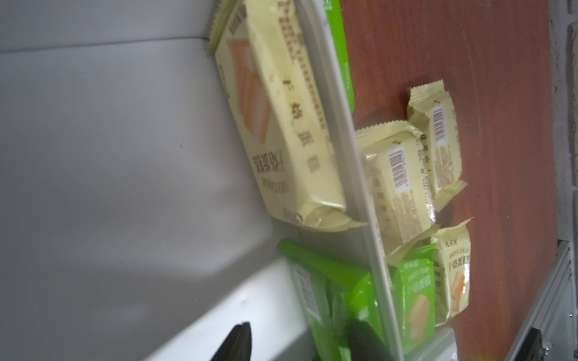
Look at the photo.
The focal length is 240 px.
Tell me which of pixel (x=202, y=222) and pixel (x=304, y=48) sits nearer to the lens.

I'd say pixel (x=304, y=48).

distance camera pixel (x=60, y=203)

The camera is 8.5 centimetres from pixel (x=60, y=203).

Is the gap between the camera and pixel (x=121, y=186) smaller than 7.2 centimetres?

No.

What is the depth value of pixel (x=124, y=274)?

9.3 centimetres from the camera.

